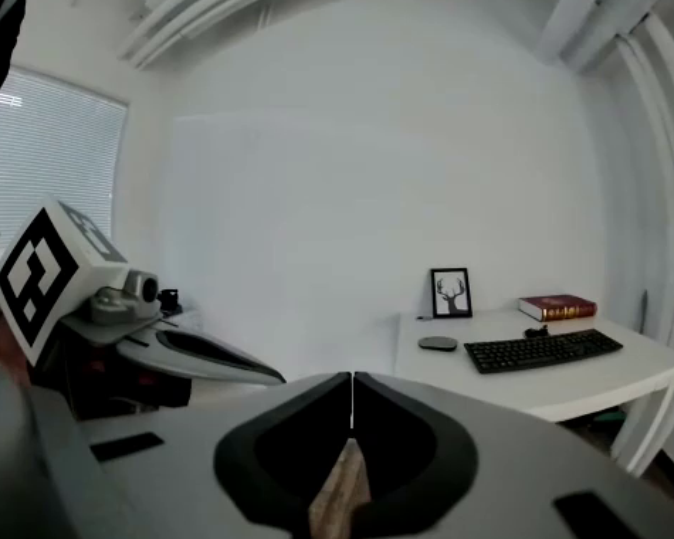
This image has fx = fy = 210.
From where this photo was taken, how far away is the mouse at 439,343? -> 51.5 cm
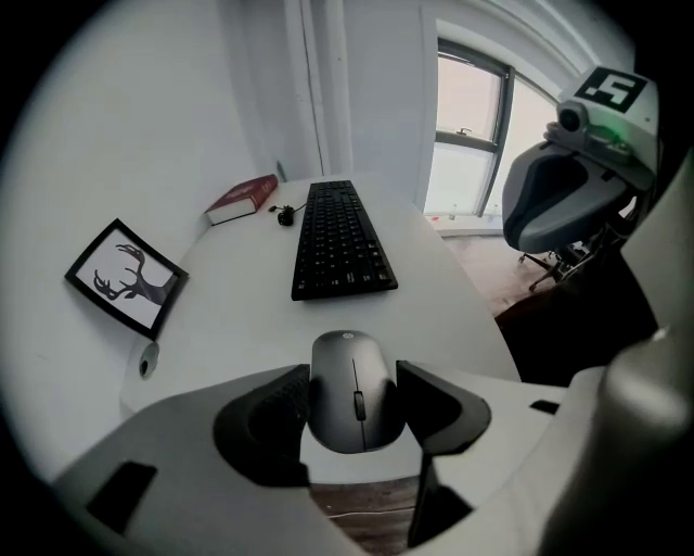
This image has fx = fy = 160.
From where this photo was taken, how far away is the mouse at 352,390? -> 8.4 cm
